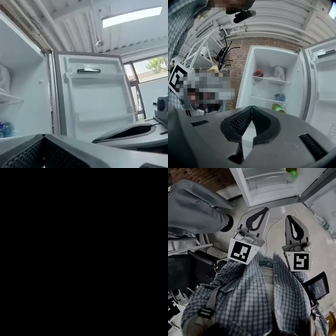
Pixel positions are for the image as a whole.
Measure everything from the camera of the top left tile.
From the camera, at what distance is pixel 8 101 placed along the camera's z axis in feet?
1.771

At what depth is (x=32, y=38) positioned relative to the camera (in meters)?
1.685

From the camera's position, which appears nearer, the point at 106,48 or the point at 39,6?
the point at 39,6

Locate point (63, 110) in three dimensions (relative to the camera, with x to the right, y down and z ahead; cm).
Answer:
(-9.2, 12.5, 49.9)

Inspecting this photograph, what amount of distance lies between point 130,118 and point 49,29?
183.2cm

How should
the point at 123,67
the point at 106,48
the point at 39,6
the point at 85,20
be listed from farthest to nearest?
the point at 106,48 → the point at 85,20 → the point at 39,6 → the point at 123,67

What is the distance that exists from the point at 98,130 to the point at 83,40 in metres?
2.599

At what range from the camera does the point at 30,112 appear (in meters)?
0.514

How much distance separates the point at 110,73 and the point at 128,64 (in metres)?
3.299

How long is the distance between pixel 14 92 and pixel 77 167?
2.103ft

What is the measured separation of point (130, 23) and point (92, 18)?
1.048 metres

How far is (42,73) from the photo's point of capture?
0.566 m

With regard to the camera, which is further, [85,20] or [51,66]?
[85,20]

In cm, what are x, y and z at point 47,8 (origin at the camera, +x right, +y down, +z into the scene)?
(-55.0, -134.9, 161.3)

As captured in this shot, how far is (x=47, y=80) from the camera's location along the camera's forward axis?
0.550m

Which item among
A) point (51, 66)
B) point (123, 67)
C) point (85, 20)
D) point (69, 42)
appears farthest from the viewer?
point (69, 42)

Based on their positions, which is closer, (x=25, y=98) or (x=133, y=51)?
(x=25, y=98)

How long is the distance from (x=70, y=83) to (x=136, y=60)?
3.690m

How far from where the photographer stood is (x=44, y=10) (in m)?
1.292

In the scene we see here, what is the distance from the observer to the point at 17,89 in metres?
0.560

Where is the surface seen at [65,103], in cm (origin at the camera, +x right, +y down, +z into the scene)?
(-8.4, 9.5, 51.1)

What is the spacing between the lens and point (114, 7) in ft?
6.562

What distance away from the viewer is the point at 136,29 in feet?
9.061
